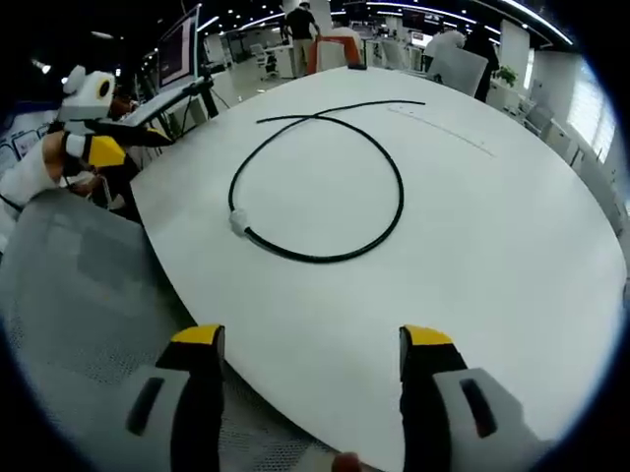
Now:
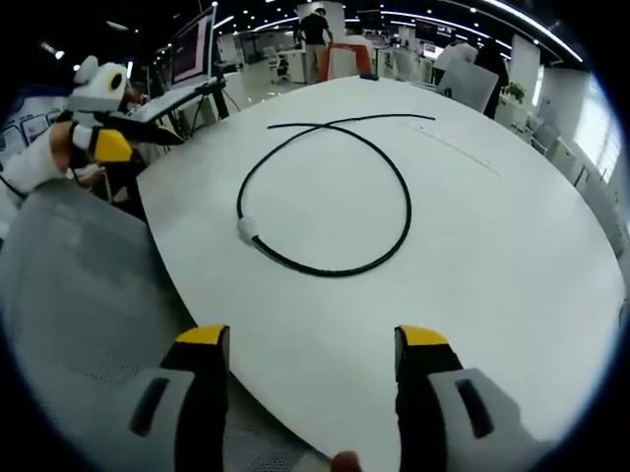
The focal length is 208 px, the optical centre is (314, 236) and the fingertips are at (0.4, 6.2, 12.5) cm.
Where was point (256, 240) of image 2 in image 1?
[249, 232]
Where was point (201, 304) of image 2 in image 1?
[197, 300]
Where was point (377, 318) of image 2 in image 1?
[372, 304]
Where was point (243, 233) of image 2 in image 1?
[235, 225]
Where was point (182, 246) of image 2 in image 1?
[177, 243]
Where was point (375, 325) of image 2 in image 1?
[370, 311]
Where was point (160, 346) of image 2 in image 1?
[158, 346]
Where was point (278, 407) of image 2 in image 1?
[283, 403]
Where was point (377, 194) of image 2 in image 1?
[368, 179]
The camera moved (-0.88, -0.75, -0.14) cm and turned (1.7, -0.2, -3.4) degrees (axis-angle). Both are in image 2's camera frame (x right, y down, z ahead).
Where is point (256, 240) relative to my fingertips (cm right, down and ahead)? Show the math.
Match in image 1: (249, 232)
Lens distortion: small
With the camera's turn undone = (249, 232) rotated by (-1.7, 0.2, 3.4) degrees = (250, 234)
Disparity in x = 250 - 256 = -6 px, too small to triangulate
Depth: about 24.0 cm
Right of the camera: about -6.9 cm
Down from the camera: about 0.5 cm
Offset = (right, down, depth) - fingertips = (-6.9, 0.5, 24.0) - (0.4, 6.2, 12.5) = (-7.3, -5.7, 11.5) cm
If I closed now, would that point be between the fingertips? no
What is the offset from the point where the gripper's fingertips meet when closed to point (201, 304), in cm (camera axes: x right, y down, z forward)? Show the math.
Match in image 1: (197, 300)
Lens distortion: too large to triangulate
Depth: about 20.4 cm
Right of the camera: about -13.0 cm
Down from the camera: about 7.8 cm
Offset = (right, down, depth) - fingertips = (-13.0, 7.8, 20.4) - (0.4, 6.2, 12.5) = (-13.4, 1.6, 7.9) cm
If I closed now, would that point be between the fingertips? no
